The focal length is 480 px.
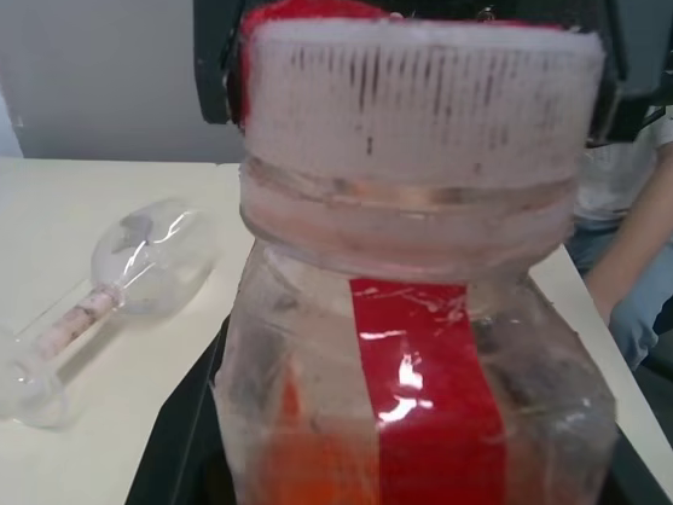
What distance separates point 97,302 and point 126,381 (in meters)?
0.05

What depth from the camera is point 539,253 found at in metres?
0.07

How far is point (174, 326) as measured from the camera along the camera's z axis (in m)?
0.32

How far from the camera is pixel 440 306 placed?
0.202 feet

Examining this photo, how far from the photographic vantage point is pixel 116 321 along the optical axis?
0.33 meters

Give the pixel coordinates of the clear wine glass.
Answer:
[143,267]

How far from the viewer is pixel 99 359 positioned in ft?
0.97

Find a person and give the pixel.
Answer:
(649, 247)

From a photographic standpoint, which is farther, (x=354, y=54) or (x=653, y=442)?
(x=653, y=442)

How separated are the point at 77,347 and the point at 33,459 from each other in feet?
0.29

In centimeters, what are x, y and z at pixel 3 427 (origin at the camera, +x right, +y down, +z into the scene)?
(-18.0, 9.5, 24.9)

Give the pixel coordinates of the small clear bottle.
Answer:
[419, 428]

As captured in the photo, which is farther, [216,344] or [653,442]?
[653,442]

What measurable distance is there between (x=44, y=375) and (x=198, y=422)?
0.27 meters

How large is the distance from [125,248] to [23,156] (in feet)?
2.06

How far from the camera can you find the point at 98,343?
310 millimetres

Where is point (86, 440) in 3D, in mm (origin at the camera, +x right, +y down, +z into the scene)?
(-130, 98, 241)

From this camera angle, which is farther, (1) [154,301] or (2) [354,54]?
(1) [154,301]

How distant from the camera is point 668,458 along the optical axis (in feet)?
0.74

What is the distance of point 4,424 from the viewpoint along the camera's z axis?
0.25 meters
